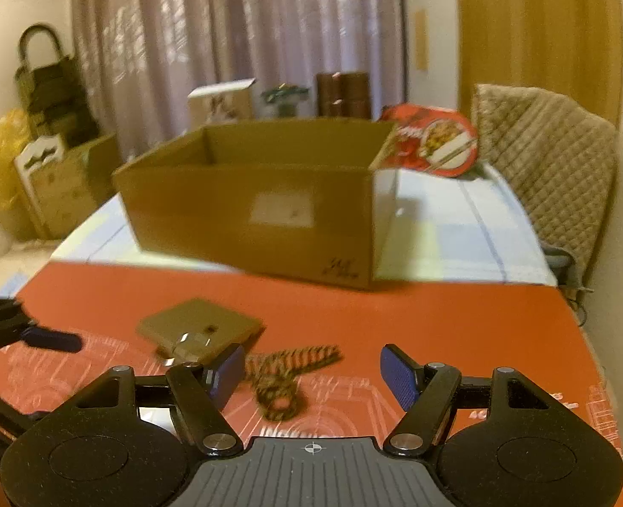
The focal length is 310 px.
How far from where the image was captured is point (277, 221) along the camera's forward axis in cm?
30.7

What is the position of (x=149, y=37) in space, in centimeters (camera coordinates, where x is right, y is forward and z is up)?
(-85.2, 124.1, 116.2)

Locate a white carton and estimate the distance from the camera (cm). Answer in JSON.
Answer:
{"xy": [222, 102], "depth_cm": 56.1}

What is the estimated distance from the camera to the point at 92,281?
375mm

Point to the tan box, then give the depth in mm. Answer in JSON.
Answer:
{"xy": [198, 326], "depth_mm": 263}

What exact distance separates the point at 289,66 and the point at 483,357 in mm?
1476

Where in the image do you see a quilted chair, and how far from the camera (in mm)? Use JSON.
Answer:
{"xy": [547, 148], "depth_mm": 538}

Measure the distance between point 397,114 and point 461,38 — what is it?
24.6 centimetres

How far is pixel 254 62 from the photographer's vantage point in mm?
1285

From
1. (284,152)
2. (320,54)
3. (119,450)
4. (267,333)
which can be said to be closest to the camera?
(119,450)

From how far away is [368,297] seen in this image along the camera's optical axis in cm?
31.5

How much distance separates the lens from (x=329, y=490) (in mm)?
43

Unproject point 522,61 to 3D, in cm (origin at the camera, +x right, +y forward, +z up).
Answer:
(46.3, 49.4, 43.6)

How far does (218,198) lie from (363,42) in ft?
4.272

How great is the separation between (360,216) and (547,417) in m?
0.232

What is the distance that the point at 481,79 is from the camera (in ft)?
1.791

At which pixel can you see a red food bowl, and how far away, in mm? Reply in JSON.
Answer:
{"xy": [433, 140], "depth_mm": 542}

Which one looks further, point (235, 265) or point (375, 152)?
point (375, 152)

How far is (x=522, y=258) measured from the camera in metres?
0.344

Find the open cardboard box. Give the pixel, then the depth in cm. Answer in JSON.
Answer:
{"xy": [250, 200], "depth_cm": 30.2}

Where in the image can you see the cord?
(288,370)

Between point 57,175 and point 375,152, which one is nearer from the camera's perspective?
point 375,152

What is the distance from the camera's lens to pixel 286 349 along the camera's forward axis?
0.267m
